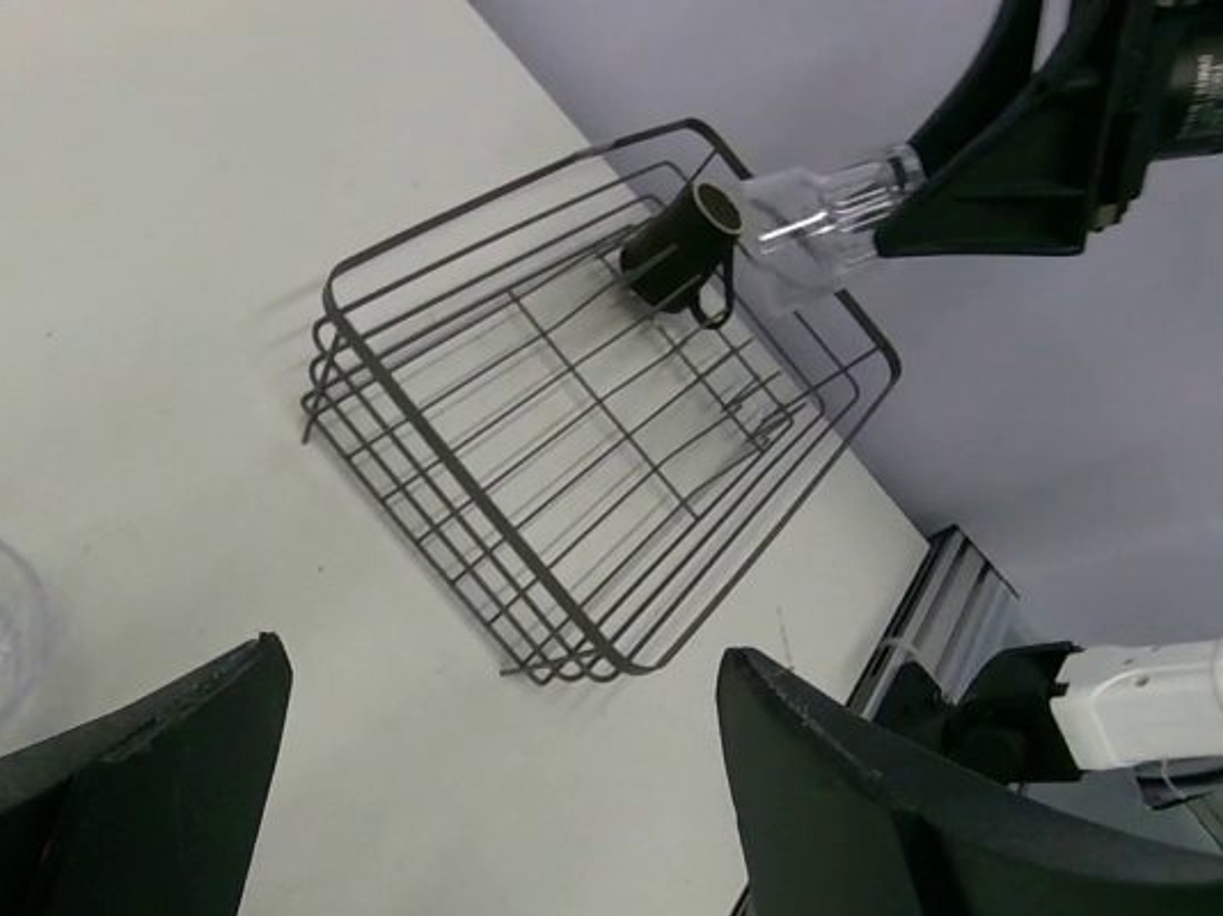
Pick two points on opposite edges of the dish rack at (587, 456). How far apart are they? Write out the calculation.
True size ≈ 34.1 cm
Edges: (447, 211), (750, 567)
Apparent size = sqrt((750 - 447)^2 + (567 - 211)^2) = 467 px
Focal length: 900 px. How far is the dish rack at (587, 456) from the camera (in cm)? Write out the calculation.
Distance = focal length * true size / apparent size = 900 * 34.1 / 467 = 65.7 cm
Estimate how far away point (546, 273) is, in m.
0.676
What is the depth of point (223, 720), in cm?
12.2
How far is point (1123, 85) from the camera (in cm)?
32.9
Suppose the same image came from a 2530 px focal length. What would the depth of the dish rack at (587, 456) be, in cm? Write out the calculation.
Distance = focal length * true size / apparent size = 2530 * 34.1 / 467 = 184.7 cm
